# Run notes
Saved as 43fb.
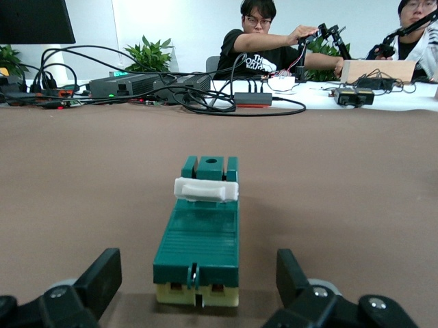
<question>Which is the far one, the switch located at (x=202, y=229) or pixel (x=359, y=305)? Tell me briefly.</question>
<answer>The switch located at (x=202, y=229) is further.</answer>
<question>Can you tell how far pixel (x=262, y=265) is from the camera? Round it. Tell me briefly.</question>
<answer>Approximately 7 inches.</answer>
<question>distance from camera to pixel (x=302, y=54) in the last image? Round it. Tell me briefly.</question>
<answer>Close to 47 inches.</answer>
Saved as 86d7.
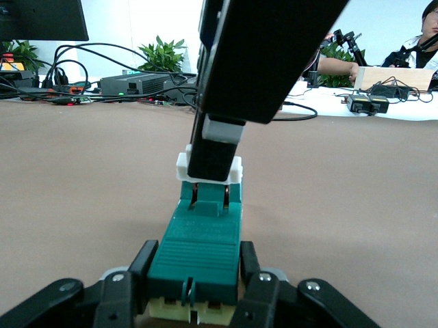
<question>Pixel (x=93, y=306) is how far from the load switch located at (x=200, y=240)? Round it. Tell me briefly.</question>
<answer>About 2 inches.</answer>
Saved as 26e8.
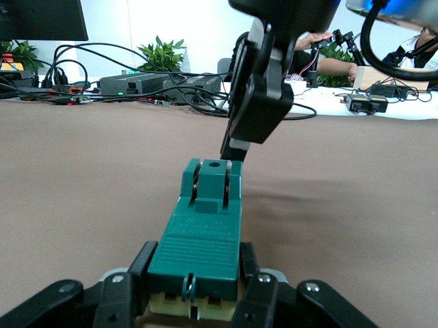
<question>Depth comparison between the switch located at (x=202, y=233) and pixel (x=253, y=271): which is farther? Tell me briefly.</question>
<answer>The switch located at (x=202, y=233) is further.</answer>
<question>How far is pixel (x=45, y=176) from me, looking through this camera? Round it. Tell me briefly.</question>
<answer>Maybe 11 inches.</answer>
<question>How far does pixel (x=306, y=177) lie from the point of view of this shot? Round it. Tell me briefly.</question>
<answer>I'd say 11 inches.</answer>
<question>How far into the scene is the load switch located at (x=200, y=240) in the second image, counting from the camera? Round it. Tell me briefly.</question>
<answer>Roughly 6 inches from the viewpoint.</answer>
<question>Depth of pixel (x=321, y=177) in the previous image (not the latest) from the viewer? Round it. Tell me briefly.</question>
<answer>Its depth is about 12 inches.</answer>
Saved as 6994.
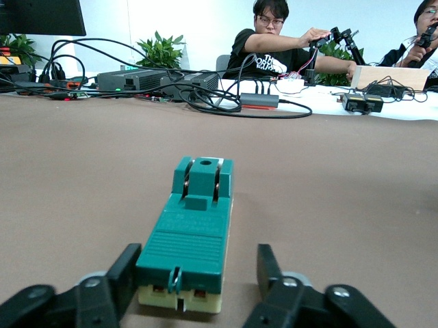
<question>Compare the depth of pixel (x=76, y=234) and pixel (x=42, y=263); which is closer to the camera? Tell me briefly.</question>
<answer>Pixel (x=42, y=263) is closer.</answer>
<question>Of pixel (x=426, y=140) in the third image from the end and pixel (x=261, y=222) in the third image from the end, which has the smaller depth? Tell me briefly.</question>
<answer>Pixel (x=261, y=222) in the third image from the end, it seems.</answer>
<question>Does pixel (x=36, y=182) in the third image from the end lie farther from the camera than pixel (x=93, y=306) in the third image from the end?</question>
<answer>yep</answer>
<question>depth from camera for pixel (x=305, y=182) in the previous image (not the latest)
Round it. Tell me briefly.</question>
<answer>The camera is 11 inches from pixel (x=305, y=182) in the previous image (not the latest).</answer>
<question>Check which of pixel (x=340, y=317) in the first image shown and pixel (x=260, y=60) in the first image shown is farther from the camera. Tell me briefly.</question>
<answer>Pixel (x=260, y=60) in the first image shown sits farther back.</answer>
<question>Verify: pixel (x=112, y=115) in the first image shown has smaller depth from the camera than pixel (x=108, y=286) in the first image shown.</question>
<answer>nope</answer>
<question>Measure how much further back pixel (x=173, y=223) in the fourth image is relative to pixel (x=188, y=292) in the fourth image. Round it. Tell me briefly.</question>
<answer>1 inch behind.</answer>
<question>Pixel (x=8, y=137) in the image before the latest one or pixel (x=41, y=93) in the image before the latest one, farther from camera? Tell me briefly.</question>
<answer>It's pixel (x=41, y=93) in the image before the latest one.</answer>
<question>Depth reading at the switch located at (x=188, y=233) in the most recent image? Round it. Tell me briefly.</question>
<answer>6 inches or so.</answer>
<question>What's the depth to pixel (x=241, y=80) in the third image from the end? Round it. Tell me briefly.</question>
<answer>4 inches, roughly.</answer>
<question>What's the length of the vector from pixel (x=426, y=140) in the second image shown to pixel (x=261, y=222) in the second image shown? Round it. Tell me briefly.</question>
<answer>That's roughly 15 inches.</answer>
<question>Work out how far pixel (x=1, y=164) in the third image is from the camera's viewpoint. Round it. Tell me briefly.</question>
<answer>Approximately 12 inches.</answer>
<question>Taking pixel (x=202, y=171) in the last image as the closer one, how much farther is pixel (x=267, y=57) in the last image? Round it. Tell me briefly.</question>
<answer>55 inches more distance.</answer>
